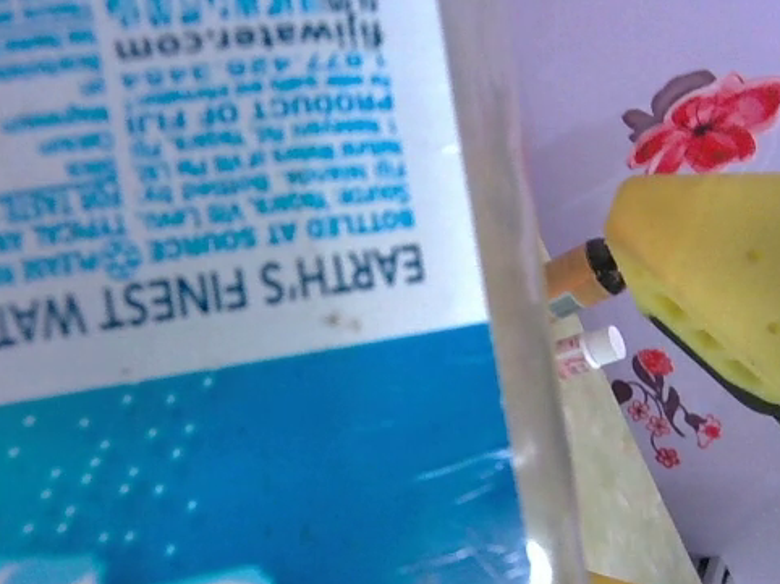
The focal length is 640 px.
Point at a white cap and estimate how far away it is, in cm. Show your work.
Position in the image: (604, 345)
Opposite edges: (585, 352), (623, 339)
Apparent span = sqrt((623 - 585)^2 + (352 - 339)^2) = 40 px
True span: about 2.9 cm
Distance from the camera = focal length * true span / apparent span = 640 * 2.9 / 40 = 46.4 cm
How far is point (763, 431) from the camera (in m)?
0.55
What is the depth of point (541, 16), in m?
0.57
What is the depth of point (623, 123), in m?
0.55
